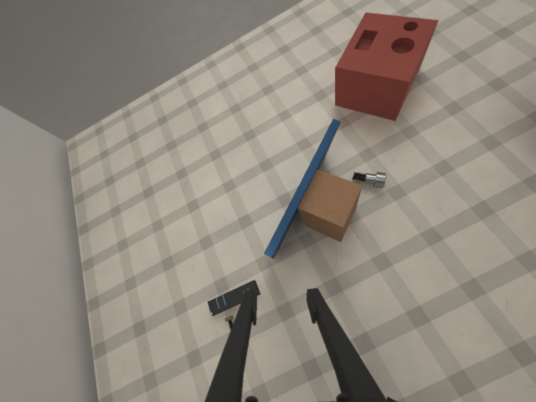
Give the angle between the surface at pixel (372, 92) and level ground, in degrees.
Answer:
90 deg
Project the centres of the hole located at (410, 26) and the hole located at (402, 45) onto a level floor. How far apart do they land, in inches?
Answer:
1 inch
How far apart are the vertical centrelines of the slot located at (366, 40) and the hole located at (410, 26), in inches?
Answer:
2 inches
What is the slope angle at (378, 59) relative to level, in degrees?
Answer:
0 deg
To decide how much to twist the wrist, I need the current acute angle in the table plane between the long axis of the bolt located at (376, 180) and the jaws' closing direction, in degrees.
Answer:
18 deg
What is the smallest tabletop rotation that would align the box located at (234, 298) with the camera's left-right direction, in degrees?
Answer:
23 deg
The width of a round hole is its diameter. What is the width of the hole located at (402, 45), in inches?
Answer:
1 inch
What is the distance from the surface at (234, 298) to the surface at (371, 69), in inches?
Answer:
12 inches
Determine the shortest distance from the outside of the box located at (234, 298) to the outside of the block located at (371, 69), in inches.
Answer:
10 inches
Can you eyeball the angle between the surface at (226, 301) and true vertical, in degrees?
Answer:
90 deg
